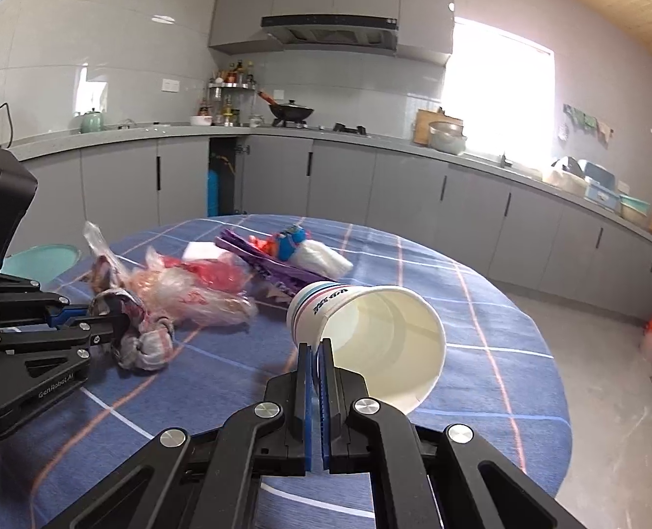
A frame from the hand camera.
1. camera to pixel x=212, y=63 distance pls
Answer in meters.
1.94 metres
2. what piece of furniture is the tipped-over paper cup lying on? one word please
table
3. Pixel x=361, y=107 — depth in meters?
2.09 metres
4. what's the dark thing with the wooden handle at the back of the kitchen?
it's a wok sitting on the stove.
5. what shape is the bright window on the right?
roughly rectangular
6. Identify the one closer to the camera: the white paper cup near x=377, y=330 or pixel x=469, y=153.
the white paper cup near x=377, y=330
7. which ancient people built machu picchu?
the inca built machu picchu in the 15th century.
